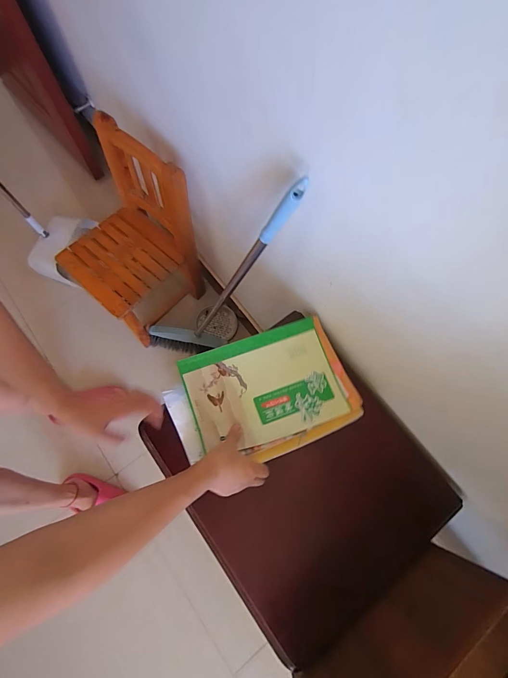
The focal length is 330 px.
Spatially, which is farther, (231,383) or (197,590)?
(197,590)

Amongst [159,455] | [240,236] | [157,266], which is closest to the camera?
[159,455]

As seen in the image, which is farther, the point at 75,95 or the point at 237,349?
the point at 75,95

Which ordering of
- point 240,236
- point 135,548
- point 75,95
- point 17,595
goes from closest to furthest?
point 17,595 → point 135,548 → point 240,236 → point 75,95

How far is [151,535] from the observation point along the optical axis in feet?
1.18

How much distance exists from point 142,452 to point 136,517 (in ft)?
2.33

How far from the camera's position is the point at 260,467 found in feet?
1.71

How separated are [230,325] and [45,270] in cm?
67.3

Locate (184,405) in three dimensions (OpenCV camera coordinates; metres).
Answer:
(-0.124, 0.118, 0.588)

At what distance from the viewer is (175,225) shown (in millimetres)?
886

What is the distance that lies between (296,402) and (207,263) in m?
0.68

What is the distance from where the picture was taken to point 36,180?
1.89m

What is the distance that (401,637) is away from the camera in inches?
17.11

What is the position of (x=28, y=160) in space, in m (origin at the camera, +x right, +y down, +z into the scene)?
(-1.257, -0.995, 1.843)

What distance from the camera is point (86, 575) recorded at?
29.8cm

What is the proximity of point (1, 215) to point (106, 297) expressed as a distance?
0.53m

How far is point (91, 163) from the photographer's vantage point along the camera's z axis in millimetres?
1332

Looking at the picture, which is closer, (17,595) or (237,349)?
(17,595)

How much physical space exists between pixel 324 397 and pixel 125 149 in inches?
27.01

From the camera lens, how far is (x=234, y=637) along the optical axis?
859 mm

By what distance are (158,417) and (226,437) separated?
0.12 meters

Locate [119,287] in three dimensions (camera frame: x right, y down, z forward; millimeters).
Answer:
(-368, -142, 906)

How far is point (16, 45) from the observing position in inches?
41.39
